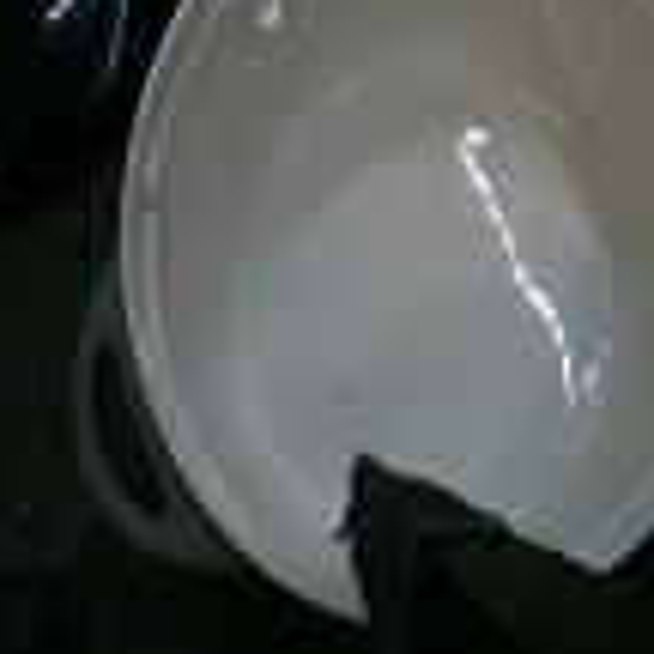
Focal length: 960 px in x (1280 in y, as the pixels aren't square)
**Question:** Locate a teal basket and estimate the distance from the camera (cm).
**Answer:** I don't see the teal basket anywhere in the frame.

**Question:** What is the true 3D distance from point (x=160, y=3) to point (x=481, y=166)?
**Answer:** 9.3 cm

**Question:** Now determine: point (x=548, y=620) or point (x=57, y=208), which is farther from the camera?
**Answer:** point (x=57, y=208)

**Question:** Any glossy white hollow round in view? Yes or no?
**Answer:** yes

